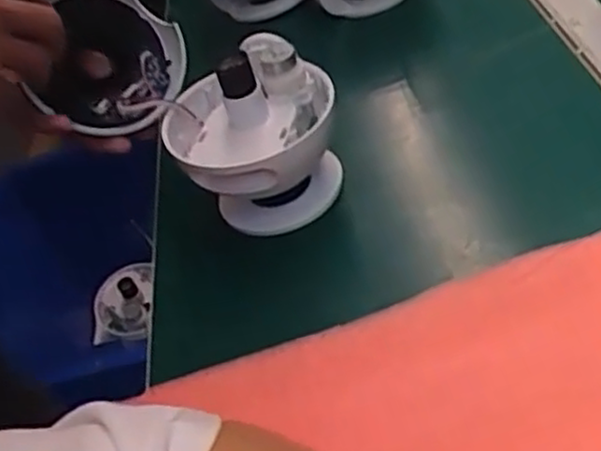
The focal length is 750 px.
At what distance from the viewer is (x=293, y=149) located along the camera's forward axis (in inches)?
18.36

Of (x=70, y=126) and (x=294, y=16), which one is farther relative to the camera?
(x=294, y=16)

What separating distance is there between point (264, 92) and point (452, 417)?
250mm

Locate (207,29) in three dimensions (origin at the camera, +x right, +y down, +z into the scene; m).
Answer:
(-0.130, -0.274, 1.048)

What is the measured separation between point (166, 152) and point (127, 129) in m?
0.067

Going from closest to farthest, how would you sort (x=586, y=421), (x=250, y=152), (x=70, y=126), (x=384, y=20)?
(x=586, y=421) < (x=250, y=152) < (x=70, y=126) < (x=384, y=20)

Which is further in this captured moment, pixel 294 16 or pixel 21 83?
pixel 294 16

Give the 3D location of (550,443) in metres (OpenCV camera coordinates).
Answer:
(0.119, 0.103, 0.349)

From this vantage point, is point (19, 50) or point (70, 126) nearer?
point (19, 50)

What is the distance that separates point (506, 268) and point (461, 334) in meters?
0.052

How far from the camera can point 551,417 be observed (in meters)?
0.355

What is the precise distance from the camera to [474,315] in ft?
1.321

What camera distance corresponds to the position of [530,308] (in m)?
0.397

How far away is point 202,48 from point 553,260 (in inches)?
31.16

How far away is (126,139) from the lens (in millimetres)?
536

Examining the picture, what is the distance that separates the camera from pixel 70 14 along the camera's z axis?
0.574m

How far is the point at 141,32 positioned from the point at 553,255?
0.351 meters

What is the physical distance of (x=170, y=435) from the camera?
279mm

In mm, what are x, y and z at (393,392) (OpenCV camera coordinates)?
(49, 88, 393)

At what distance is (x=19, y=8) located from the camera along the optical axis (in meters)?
0.455

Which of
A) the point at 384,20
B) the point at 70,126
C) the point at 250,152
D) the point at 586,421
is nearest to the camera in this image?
the point at 586,421

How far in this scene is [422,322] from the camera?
0.411 m

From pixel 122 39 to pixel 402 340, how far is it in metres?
0.321
